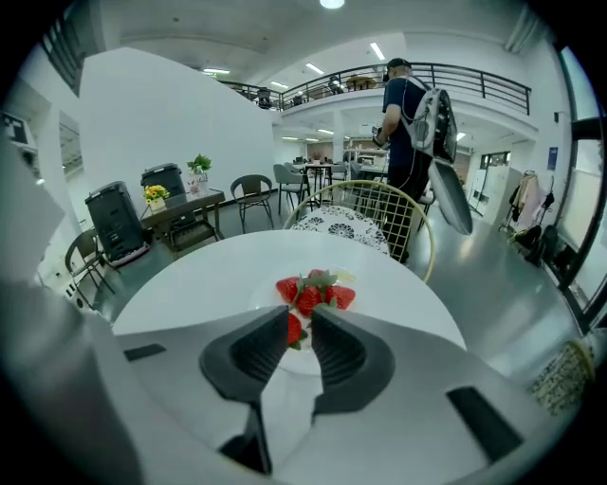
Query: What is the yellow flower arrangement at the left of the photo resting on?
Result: It is on a dark table.
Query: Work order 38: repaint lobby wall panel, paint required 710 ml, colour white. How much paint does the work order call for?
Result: 710 ml
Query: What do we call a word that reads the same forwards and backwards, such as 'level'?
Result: A palindrome
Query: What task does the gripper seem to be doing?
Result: It seems to be reaching to pick up strawberries from a white table.
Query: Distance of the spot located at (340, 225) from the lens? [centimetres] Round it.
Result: 60 centimeters
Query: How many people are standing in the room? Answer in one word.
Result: One
